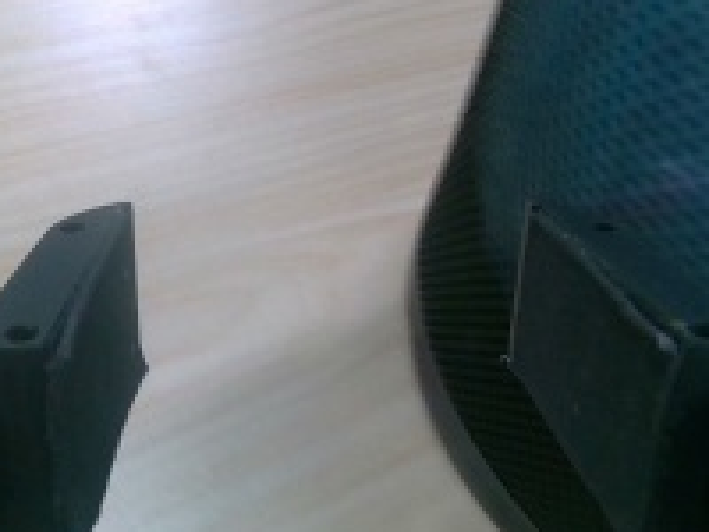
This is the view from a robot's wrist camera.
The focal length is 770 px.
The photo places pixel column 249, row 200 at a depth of 251 mm.
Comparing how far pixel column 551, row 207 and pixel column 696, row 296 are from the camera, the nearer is pixel column 696, row 296.
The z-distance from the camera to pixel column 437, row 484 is 211 mm.
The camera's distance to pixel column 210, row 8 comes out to 305 mm.
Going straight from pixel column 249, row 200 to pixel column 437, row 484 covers 105 mm.
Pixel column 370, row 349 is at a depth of 230 mm.
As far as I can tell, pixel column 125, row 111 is 261 mm from the camera.
